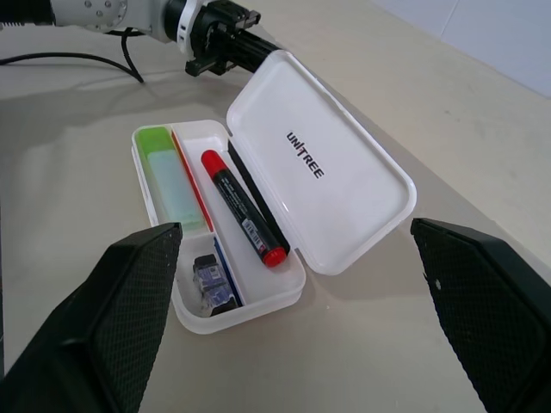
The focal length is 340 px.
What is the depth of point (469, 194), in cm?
34.0
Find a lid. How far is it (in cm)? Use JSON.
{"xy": [336, 193], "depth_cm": 23.2}
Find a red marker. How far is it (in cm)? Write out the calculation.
Position in the image: (270, 251)
Opposite edges: (233, 214), (251, 202)
Size in pixels = √((251 - 233)² + (214 - 202)²) = 22 px
Real size ≈ 1.6 cm
Distance from the camera = focal length × real size / size in pixels = 340 × 1.6 / 22 = 24.7 cm
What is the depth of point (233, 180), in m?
0.28
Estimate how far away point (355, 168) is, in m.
0.22
